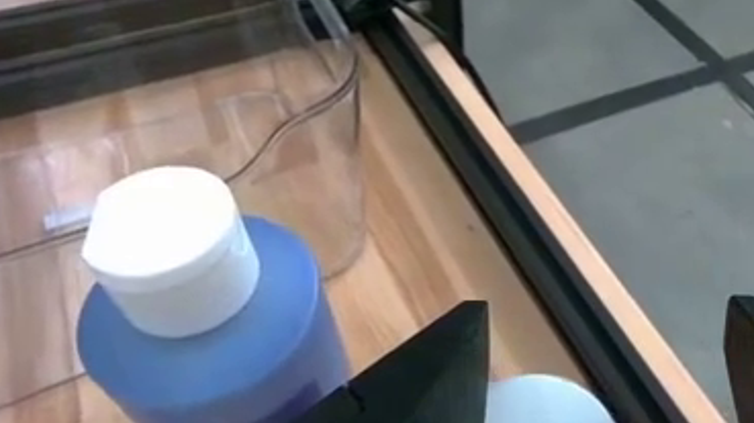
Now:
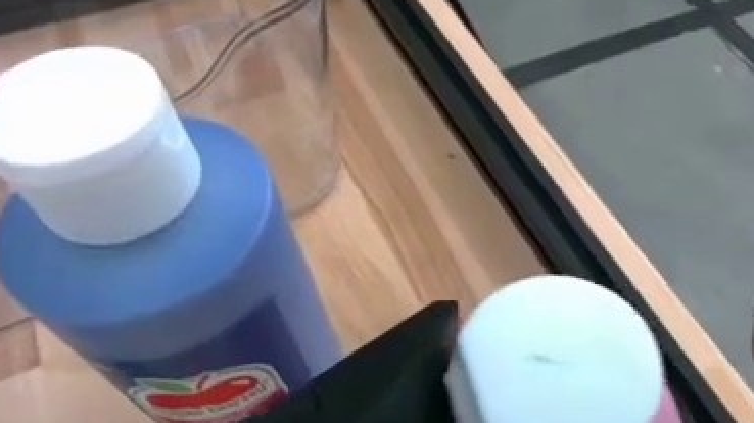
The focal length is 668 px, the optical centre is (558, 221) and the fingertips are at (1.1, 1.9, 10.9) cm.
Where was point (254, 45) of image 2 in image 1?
[296, 130]
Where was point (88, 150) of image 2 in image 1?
[174, 263]
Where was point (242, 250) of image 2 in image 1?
[293, 341]
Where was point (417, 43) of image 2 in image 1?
[437, 115]
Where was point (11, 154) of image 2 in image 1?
[110, 267]
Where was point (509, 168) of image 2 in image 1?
[527, 243]
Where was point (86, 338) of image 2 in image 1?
[153, 417]
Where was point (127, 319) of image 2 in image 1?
[191, 402]
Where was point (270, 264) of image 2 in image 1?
[314, 349]
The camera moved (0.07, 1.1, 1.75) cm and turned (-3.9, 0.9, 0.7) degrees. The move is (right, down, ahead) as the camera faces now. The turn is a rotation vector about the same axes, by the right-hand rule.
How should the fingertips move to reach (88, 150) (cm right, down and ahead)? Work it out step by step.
Match in image 1: (174, 263)
Lens distortion: small
With the camera's turn undone = (174, 263) rotated by (3.9, -0.9, -0.7) degrees = (161, 222)
Disparity in x = 161 - 88 = 73 px
Pixels from centre = 161 - 558 = -397 px
Depth = (focal length × move right - pixels from centre × move ahead) / disparity = (668 × 0.07 - (-397) × 1.75) / 73 = (46.76 - (-694.75)) / 73 = 741.51 / 73 = 10.2 cm
Right of the camera = (x - centre x) × depth / focal length = (88 - 558) × 10.2 / 668 = -7.2 cm
Down from the camera = (y - centre y) × depth / focal length = (150 - 221) × 10.2 / 668 = -1.1 cm
Offset = (right, down, depth) - fingertips = (-7.2, -1.1, 10.2) - (1.1, 1.9, 10.9) = (-8.3, -3.0, -0.7) cm
Between the fingers? no
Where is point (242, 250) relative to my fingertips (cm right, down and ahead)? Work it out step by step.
Match in image 1: (293, 341)
Lens distortion: small
With the camera's turn undone = (293, 341) rotated by (3.9, -0.9, -0.7) degrees = (285, 298)
Disparity in y = 298 - 250 = 48 px
Pixels from centre = 298 - 221 = 77 px
Depth = (focal length × move down - pixels from centre × move ahead) / disparity = (668 × 1.1 - 77 × 1.75) / 48 = (734.8 - 134.75) / 48 = 600.05 / 48 = 12.5 cm
Right of the camera = (x - centre x) × depth / focal length = (242 - 558) × 12.5 / 668 = -5.9 cm
Down from the camera = (y - centre y) × depth / focal length = (250 - 221) × 12.5 / 668 = 0.5 cm
Offset = (right, down, depth) - fingertips = (-5.9, 0.5, 12.5) - (1.1, 1.9, 10.9) = (-7.0, -1.4, 1.6) cm
Between the fingers? no
